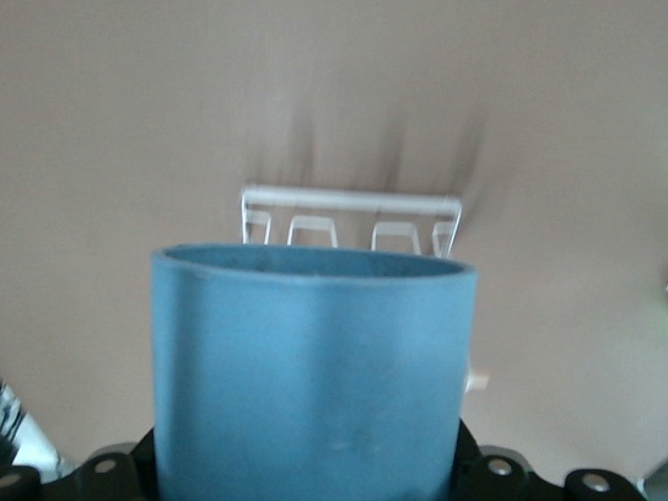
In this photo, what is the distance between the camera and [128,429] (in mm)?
847

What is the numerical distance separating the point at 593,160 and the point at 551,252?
0.407ft

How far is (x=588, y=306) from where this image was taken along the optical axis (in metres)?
0.606

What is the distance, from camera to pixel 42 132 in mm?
453

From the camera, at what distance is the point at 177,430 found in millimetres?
103

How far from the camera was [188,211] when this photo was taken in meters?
0.515

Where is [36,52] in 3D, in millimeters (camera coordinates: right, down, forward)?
(-250, -167, 402)

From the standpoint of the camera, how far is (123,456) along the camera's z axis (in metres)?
0.115

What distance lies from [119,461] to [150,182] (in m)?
0.419

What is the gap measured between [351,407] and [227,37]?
0.371 meters

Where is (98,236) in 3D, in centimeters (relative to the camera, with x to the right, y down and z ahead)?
(-26.5, -1.6, 54.1)

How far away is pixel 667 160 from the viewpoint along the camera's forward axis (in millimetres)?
458

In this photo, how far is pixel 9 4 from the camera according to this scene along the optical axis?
1.238 feet

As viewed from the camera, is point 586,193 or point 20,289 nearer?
point 586,193

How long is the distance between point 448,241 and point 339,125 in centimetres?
18.5

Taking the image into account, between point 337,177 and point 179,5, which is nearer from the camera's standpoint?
point 179,5

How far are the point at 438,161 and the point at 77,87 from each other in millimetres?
338

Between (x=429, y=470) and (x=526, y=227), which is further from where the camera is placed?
(x=526, y=227)

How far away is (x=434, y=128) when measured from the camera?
441 mm

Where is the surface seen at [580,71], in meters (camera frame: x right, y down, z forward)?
(0.213, -0.154, 0.402)

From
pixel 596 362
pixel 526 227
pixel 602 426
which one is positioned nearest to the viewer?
pixel 526 227

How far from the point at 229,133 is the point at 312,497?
1.309 feet

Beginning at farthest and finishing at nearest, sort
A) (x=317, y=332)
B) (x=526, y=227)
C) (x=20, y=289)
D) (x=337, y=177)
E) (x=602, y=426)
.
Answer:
(x=602, y=426)
(x=20, y=289)
(x=526, y=227)
(x=337, y=177)
(x=317, y=332)
